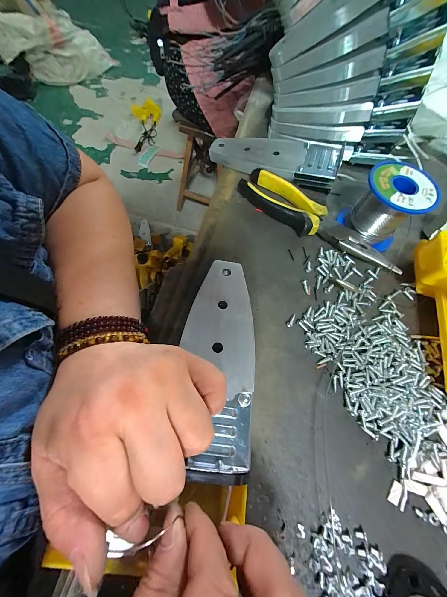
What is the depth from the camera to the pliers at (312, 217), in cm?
25.8
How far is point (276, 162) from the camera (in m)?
0.287
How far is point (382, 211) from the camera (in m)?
0.217
